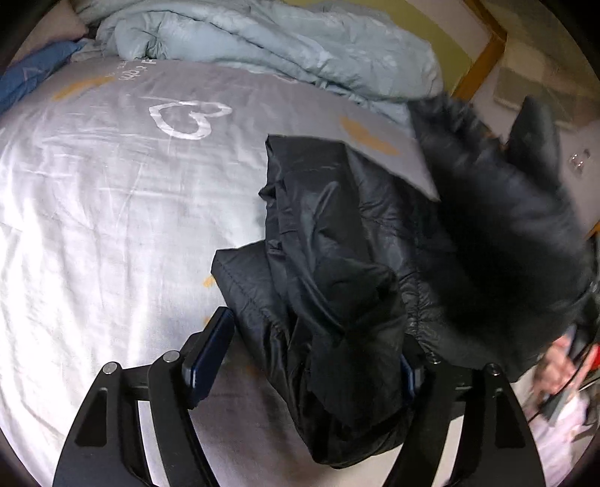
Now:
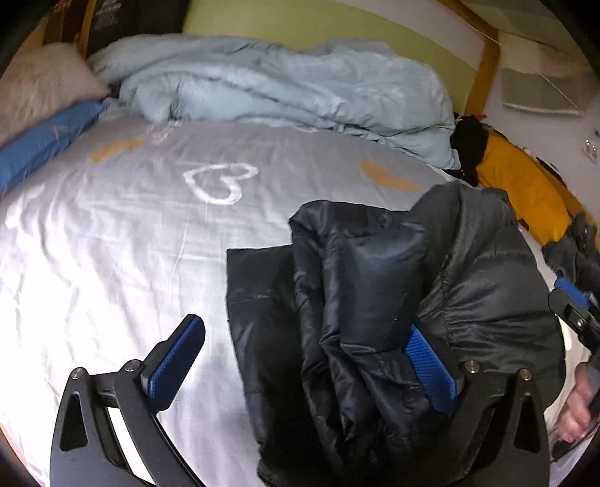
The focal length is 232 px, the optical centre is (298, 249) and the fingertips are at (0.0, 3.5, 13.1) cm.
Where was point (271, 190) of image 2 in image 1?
[244, 129]
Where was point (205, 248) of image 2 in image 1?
[162, 184]
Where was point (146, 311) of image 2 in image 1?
[86, 259]
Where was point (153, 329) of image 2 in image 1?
[93, 282]
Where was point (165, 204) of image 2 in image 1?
[123, 137]
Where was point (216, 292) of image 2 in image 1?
[170, 235]
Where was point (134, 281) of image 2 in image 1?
[76, 222]
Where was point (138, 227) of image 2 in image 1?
[90, 161]
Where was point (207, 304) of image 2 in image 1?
[159, 249]
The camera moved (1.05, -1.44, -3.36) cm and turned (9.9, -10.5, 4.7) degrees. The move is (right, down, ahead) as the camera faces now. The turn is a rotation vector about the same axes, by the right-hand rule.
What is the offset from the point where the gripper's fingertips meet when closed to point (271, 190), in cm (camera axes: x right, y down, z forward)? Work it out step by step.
In image 1: (244, 129)
Lens distortion: too large to triangulate
Depth by eye ~ 31.9 cm
Right of the camera ~ -3.8 cm
Down from the camera ~ -8.3 cm
Offset = (right, down, depth) - fingertips = (-3.8, -8.3, 31.9) - (0.0, 3.5, 13.1) = (-3.8, -11.8, 18.8) cm
Would closing now pinch that exact spot? no
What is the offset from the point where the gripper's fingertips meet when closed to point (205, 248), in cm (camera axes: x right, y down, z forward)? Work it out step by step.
In image 1: (162, 184)
Lens distortion: too large to triangulate
Depth by eye ~ 21.4 cm
Right of the camera ~ -9.1 cm
Down from the camera ~ -0.1 cm
Offset = (right, down, depth) - fingertips = (-9.1, -0.1, 21.4) - (0.0, 3.5, 13.1) = (-9.1, -3.6, 8.3) cm
Would closing now pinch that exact spot? no
